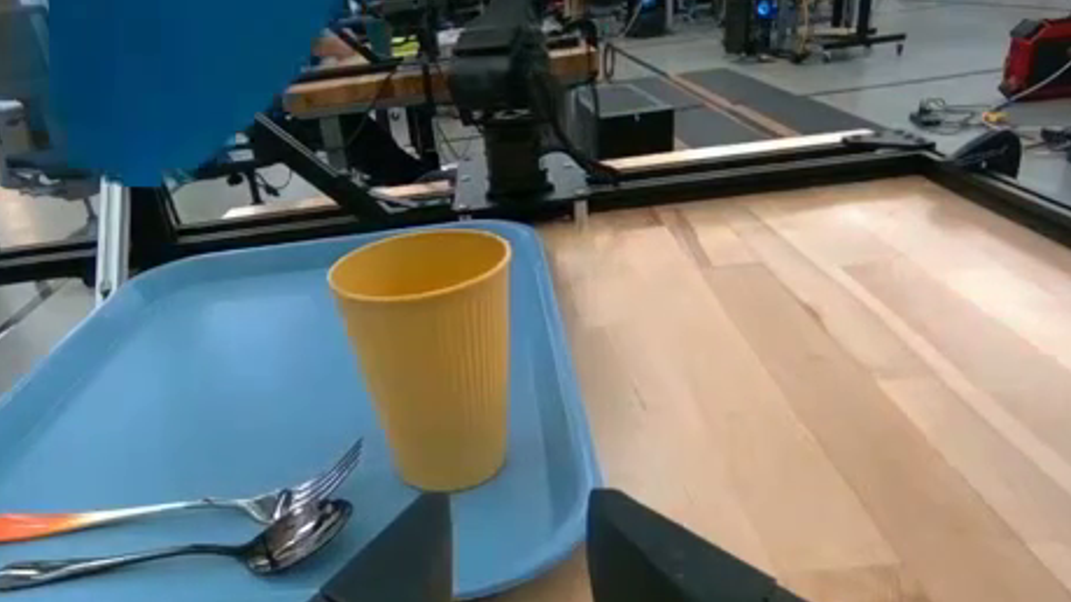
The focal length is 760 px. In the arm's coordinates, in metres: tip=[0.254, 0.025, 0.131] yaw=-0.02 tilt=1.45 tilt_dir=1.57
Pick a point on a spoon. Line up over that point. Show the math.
Spoon: at (297, 537)
Going straight down, the gripper lands: below the image
Error right in the image ≈ -0.095 m
Error up in the image ≈ 0.169 m
Image right, in the arm's axes = (cos(yaw), sin(yaw)) = (cos(-0.02), sin(-0.02)) = (1.000, -0.020)
Image up, in the arm's axes = (-sin(yaw), cos(yaw)) = (0.020, 1.000)
Move = error right × image right + error up × image up = -0.095 × (1.000, -0.020) + 0.169 × (0.020, 1.000) = (-0.092, 0.171) m
New position = tip + move = (0.254, 0.025) + (-0.092, 0.171) = (0.162, 0.196) m
Distance to move = √((-0.092)² + 0.171²) = 0.194 m
Lined up before moving (within 0.02 m)? 0.194 ≥ 0.02, so no
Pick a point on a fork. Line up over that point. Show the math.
Fork: at (5, 528)
Going straight down, the gripper lands: below the image
Error right in the image ≈ -0.253 m
Error up in the image ≈ 0.213 m
Image right, in the arm's axes = (cos(yaw), sin(yaw)) = (cos(-0.02), sin(-0.02)) = (1.000, -0.020)
Image up, in the arm's axes = (-sin(yaw), cos(yaw)) = (0.020, 1.000)
Move = error right × image right + error up × image up = -0.253 × (1.000, -0.020) + 0.213 × (0.020, 1.000) = (-0.249, 0.218) m
New position = tip + move = (0.254, 0.025) + (-0.249, 0.218) = (0.005, 0.243) m
Distance to move = √((-0.249)² + 0.218²) = 0.331 m
Lined up before moving (within 0.02 m)? 0.331 ≥ 0.02, so no
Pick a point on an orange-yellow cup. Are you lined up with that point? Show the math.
Orange-yellow cup: at (437, 416)
Going straight down, the gripper lands: below the image
Error right in the image ≈ -0.031 m
Error up in the image ≈ 0.207 m
Image right, in the arm's axes = (cos(yaw), sin(yaw)) = (cos(-0.02), sin(-0.02)) = (1.000, -0.020)
Image up, in the arm's axes = (-sin(yaw), cos(yaw)) = (0.020, 1.000)
Move = error right × image right + error up × image up = -0.031 × (1.000, -0.020) + 0.207 × (0.020, 1.000) = (-0.027, 0.208) m
New position = tip + move = (0.254, 0.025) + (-0.027, 0.208) = (0.227, 0.233) m
Distance to move = √((-0.027)² + 0.208²) = 0.210 m
Lined up (within 0.02 m)? 0.210 ≥ 0.02, so no
